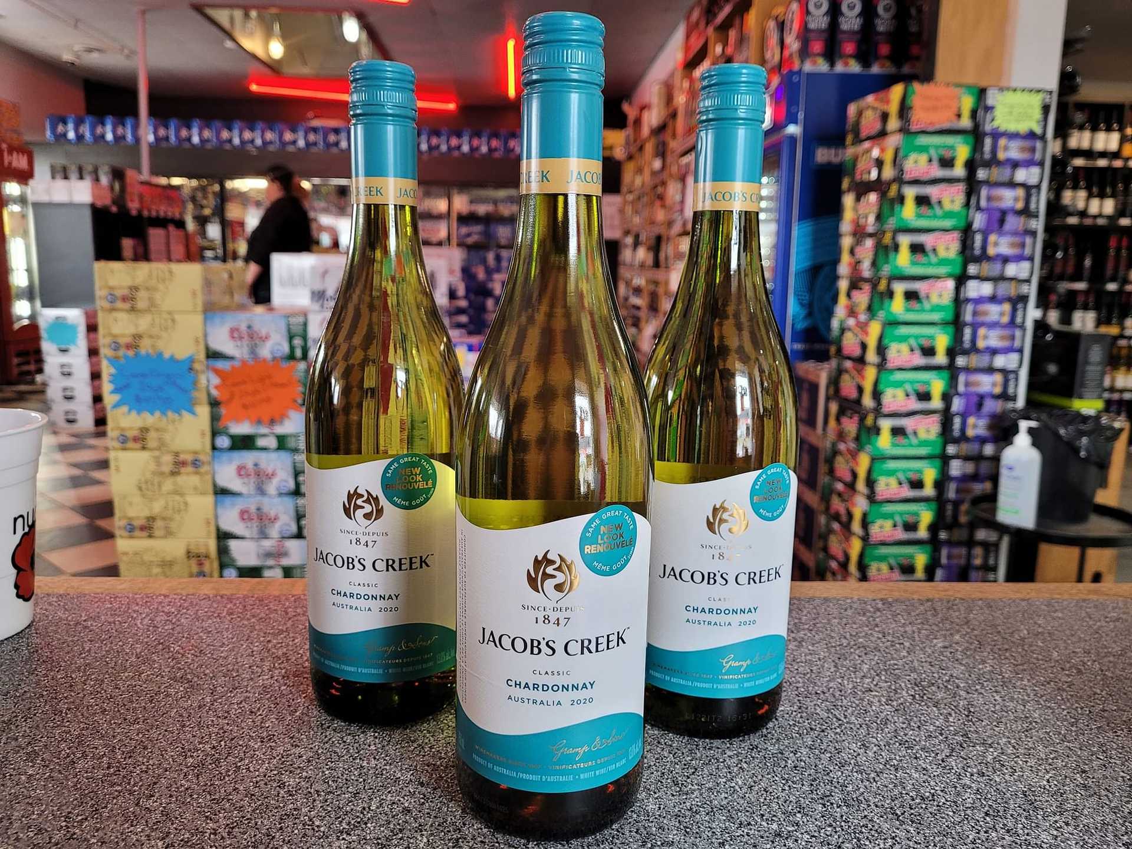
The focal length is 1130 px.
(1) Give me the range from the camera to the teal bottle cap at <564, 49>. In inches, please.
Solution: 17.3 in
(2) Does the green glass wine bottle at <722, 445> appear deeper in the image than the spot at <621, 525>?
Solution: yep
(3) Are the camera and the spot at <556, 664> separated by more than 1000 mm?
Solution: nope
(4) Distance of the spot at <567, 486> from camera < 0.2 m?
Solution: nope
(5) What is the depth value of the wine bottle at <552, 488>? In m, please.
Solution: 0.490 m
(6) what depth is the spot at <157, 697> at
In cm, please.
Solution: 52.9 cm
